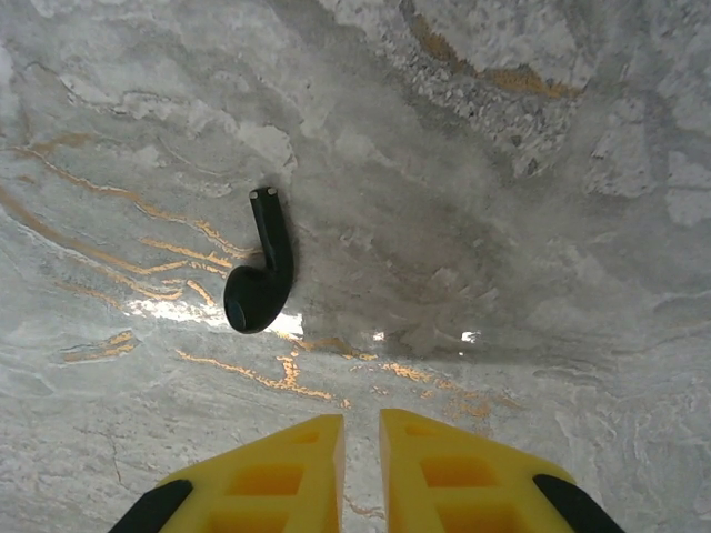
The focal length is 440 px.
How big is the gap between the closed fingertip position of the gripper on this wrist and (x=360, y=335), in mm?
24

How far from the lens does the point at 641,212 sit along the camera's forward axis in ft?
0.308

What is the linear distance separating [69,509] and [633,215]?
18.5 cm

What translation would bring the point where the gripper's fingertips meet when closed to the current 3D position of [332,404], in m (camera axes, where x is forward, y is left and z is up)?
(0.025, 0.008, -0.002)

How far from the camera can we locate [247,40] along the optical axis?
0.088 meters

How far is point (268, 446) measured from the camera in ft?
0.245

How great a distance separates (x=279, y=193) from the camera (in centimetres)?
9.9

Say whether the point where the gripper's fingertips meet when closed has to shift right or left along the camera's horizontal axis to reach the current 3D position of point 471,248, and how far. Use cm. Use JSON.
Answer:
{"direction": "right", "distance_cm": 2.5}

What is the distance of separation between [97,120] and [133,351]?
6.0cm

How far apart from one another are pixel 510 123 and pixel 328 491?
77mm

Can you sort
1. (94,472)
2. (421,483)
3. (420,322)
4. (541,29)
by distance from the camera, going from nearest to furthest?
(421,483) < (541,29) < (420,322) < (94,472)

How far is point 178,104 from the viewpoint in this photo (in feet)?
0.308

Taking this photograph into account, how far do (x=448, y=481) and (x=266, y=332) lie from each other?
0.192ft

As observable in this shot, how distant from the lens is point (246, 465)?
71 millimetres

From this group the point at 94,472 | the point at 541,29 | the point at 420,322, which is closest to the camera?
the point at 541,29

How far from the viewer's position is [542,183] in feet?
0.306

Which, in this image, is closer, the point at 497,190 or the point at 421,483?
the point at 421,483

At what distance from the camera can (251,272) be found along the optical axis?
10.0cm

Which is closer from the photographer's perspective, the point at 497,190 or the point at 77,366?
the point at 497,190

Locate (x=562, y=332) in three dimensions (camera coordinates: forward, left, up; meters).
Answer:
(0.105, -0.050, -0.016)

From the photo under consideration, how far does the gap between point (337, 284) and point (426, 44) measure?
0.182 ft

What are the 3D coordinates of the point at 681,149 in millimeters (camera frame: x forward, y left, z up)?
(89, -67, 24)

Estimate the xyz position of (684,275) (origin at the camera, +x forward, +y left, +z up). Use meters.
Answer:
(0.098, -0.075, -0.002)

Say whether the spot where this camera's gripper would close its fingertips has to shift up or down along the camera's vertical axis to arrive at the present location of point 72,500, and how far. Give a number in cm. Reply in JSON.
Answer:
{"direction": "down", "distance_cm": 4.0}

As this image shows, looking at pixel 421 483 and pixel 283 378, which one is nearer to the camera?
pixel 421 483

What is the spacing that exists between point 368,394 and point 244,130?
7.3 centimetres

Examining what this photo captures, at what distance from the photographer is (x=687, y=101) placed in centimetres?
8.6
